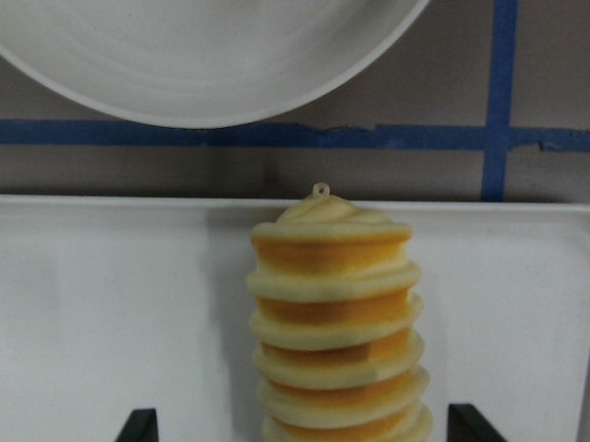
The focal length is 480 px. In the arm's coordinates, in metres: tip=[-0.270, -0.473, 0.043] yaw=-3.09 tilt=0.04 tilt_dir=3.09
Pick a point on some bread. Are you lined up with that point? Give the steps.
Bread: pixel (337, 348)
Spot straight below the gripper: (297, 409)
Gap right in the image ≈ 0.014 m
Gap up in the image ≈ 0.022 m
Image right, in the arm's axes = (cos(yaw), sin(yaw)) = (cos(-3.09), sin(-3.09)) = (-0.999, -0.052)
Image up, in the arm's axes = (-sin(yaw), cos(yaw)) = (0.052, -0.999)
Move = gap right * image right + gap up * image up = 0.014 * (-0.999, -0.052) + 0.022 * (0.052, -0.999) = (-0.013, -0.023) m
Goal = tip + move = (-0.270, -0.473) + (-0.013, -0.023) = (-0.283, -0.496) m
Length of the move = sqrt((-0.013)^2 + (-0.023)^2) = 0.026 m
Lined up (within 0.02 m)? 0.026 >= 0.02, so no
